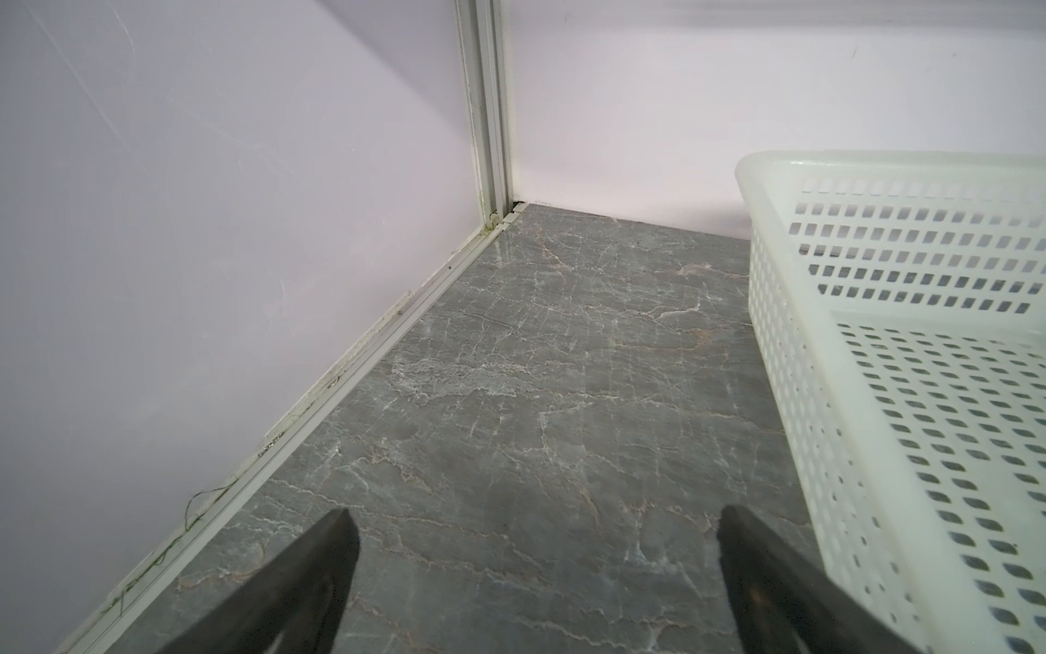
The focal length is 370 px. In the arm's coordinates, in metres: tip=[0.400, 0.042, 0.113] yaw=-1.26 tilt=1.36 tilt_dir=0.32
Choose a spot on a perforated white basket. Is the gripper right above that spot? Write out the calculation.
Perforated white basket: pixel (899, 298)
Going straight down, the gripper lands at: (533, 644)
Offset right in the picture ≈ 0.274 m
Offset up in the picture ≈ 0.178 m
Picture right, in the arm's axes = (cos(yaw), sin(yaw)) = (cos(-1.26), sin(-1.26)) = (0.306, -0.952)
Picture up, in the arm's axes = (-sin(yaw), cos(yaw)) = (0.952, 0.306)
Move = offset right × picture right + offset up × picture up = 0.274 × (0.306, -0.952) + 0.178 × (0.952, 0.306) = (0.253, -0.206) m
Goal = tip + move = (0.400, 0.042) + (0.253, -0.206) = (0.653, -0.164) m
Length of the move = √(0.253² + (-0.206)²) = 0.326 m
Lined up (within 0.02 m)? 0.326 ≥ 0.02, so no
